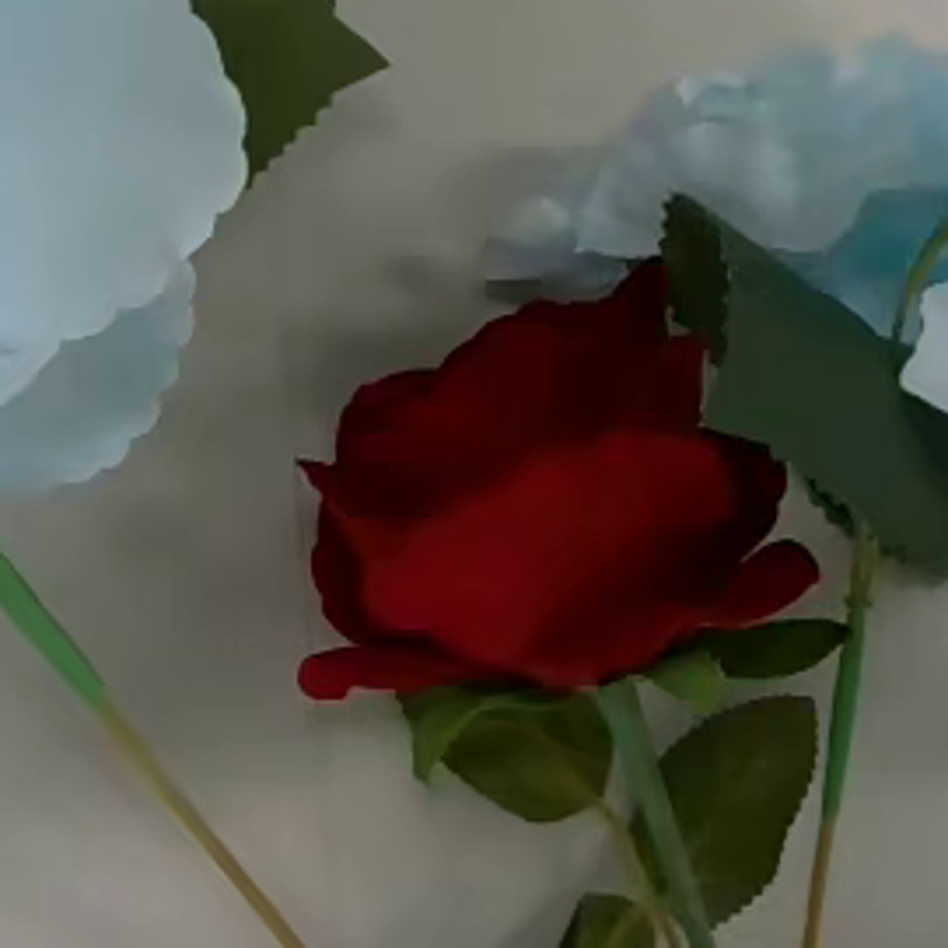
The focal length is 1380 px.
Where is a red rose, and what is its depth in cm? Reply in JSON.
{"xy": [547, 522], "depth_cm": 21.1}
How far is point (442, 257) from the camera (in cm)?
27.9
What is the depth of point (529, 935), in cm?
27.6
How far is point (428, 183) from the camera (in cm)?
27.9
